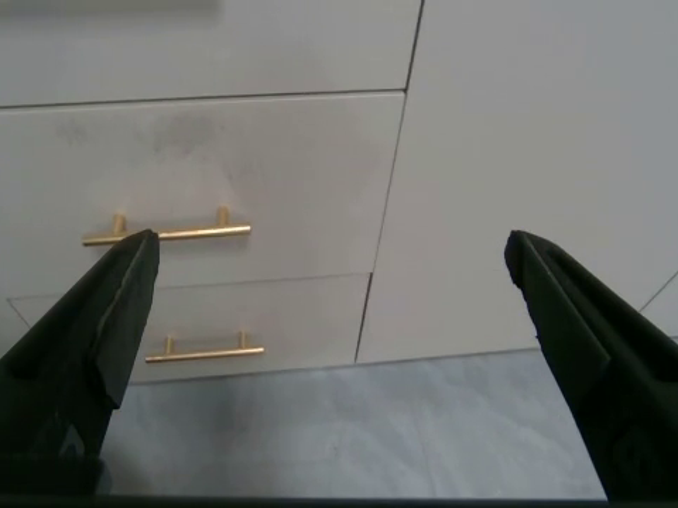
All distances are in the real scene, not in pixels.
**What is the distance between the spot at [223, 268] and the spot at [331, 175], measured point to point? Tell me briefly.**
Around 18.4 cm, point to point.

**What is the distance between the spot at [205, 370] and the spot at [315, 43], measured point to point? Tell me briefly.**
Around 58.2 cm, point to point.

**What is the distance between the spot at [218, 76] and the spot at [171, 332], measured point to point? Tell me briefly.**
Around 38.6 cm, point to point.

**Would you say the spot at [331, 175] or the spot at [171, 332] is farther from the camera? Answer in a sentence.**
The spot at [171, 332] lies farther out.

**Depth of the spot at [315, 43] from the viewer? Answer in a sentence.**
I'd say 35.9 cm.

